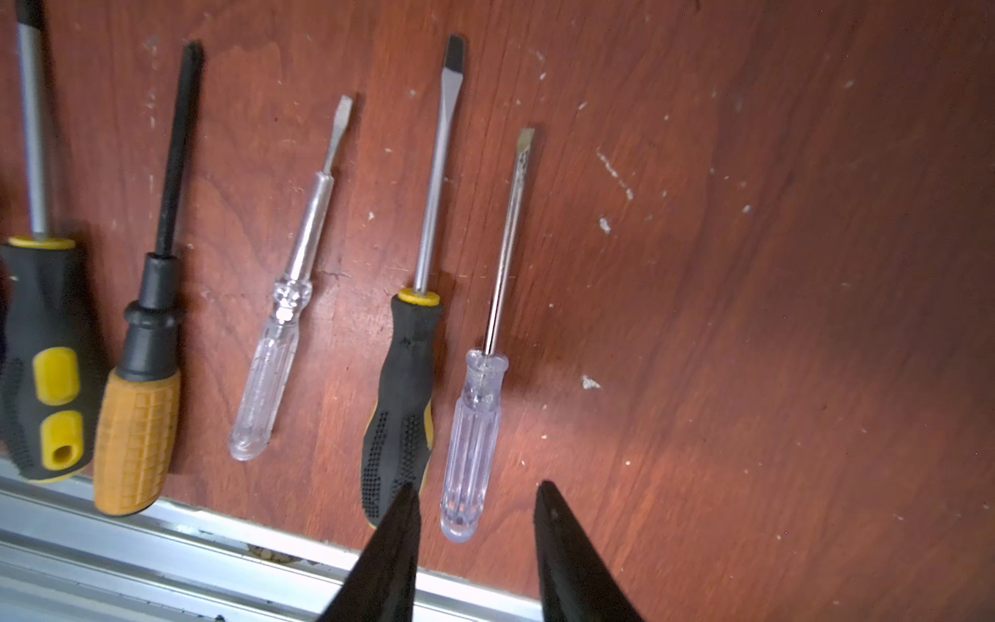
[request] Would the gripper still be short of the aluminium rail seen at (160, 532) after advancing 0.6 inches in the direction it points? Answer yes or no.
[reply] Yes.
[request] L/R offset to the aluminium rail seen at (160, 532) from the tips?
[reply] Left: 152 millimeters.
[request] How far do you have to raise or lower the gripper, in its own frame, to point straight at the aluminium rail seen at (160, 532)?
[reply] Down: 73 millimeters.
